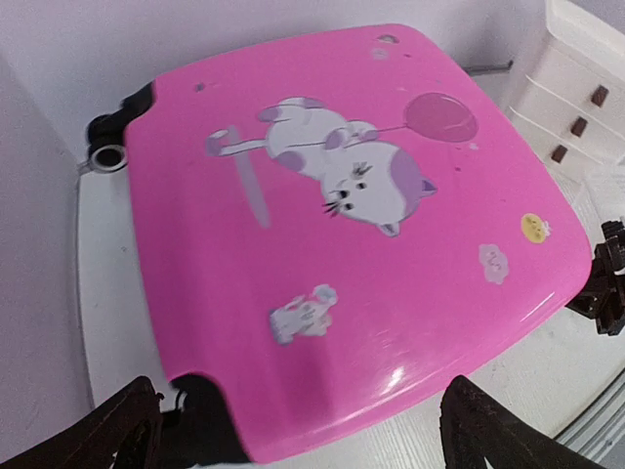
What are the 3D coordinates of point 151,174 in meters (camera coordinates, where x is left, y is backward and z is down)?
(0.127, -0.256, -0.046)

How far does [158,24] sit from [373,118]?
369 mm

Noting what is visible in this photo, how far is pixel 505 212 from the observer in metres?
0.227

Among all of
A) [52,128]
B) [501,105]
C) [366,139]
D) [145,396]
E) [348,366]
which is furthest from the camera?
[501,105]

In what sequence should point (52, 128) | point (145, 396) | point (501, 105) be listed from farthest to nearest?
point (501, 105)
point (52, 128)
point (145, 396)

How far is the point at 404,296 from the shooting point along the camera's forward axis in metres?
0.203

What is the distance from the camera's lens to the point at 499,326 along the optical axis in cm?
19.2

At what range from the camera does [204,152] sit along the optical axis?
0.859 feet

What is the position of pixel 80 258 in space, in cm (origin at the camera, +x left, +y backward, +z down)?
(36.3, -45.8, 4.7)

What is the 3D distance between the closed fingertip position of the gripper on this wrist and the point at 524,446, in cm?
6.5

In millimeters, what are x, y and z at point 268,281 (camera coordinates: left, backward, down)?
(23, -212, 33)

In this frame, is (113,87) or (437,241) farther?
(113,87)

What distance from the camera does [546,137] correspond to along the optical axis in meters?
0.505

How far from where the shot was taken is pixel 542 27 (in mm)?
392

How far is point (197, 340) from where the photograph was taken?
0.646 ft

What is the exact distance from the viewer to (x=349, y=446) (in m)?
0.344

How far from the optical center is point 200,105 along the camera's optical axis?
289 millimetres

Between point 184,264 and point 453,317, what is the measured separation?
0.183 m

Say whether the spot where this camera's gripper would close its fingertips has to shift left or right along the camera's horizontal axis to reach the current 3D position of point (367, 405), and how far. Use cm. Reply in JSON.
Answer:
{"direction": "right", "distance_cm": 3.9}

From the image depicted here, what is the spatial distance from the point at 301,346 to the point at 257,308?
36 millimetres

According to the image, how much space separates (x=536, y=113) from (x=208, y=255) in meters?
0.600

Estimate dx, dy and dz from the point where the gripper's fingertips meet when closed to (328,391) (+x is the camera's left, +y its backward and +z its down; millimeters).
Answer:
(-15, -89, 43)

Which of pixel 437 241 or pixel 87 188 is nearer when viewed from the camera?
pixel 437 241

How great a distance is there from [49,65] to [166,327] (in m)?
0.461

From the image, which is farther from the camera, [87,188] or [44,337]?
[87,188]

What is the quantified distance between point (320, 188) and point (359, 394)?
0.467 feet

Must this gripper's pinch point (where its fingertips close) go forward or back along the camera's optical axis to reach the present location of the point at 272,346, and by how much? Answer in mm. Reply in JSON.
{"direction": "forward", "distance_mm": 101}
